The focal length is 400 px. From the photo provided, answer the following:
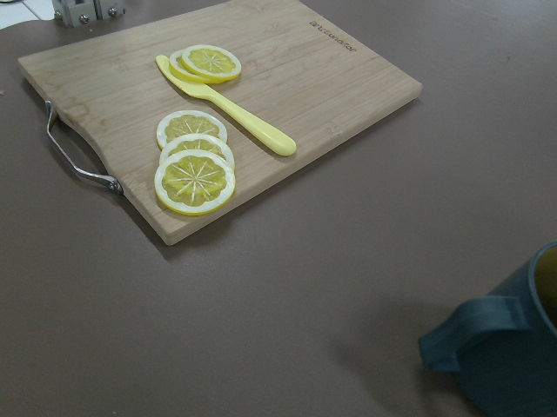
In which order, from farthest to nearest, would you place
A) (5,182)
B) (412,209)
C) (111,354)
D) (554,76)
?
(554,76), (412,209), (5,182), (111,354)

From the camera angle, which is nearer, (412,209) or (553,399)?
(553,399)

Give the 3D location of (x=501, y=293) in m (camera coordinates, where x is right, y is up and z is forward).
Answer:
(0.124, -0.046, 0.224)

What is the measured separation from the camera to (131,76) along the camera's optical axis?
37.1cm

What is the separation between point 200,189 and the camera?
0.972 feet

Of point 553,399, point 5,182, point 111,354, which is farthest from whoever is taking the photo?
point 5,182

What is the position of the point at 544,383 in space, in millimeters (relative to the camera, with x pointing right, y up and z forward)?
(136, -89, 207)

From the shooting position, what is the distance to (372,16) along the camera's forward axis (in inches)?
21.68

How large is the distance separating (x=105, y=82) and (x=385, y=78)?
0.922ft

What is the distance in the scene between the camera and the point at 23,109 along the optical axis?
13.66 inches

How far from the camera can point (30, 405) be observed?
21.8 centimetres

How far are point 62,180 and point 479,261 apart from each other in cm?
33.6

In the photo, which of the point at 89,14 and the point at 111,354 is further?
the point at 89,14

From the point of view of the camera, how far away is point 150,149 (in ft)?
1.05

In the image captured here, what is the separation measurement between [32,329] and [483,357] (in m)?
0.27

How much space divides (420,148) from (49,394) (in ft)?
1.19

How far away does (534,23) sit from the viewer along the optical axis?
2.075 feet

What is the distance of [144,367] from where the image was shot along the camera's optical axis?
0.24 meters

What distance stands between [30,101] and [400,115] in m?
0.36

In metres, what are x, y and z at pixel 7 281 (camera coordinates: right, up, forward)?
(-0.173, -0.045, 0.257)

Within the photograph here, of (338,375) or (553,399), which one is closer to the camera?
(553,399)

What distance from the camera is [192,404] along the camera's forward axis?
232mm

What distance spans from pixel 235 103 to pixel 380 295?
0.691 ft
